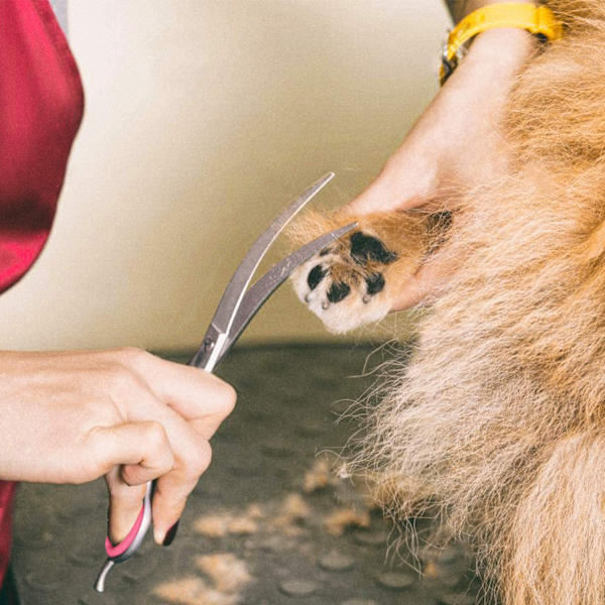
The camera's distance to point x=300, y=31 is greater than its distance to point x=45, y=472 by 28.0 cm.
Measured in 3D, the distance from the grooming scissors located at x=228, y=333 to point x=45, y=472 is 10.3 cm.
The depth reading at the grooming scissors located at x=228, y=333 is 41.4 cm.
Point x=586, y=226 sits 40.1 cm from the camera.
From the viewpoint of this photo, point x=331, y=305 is 44.1 cm away.
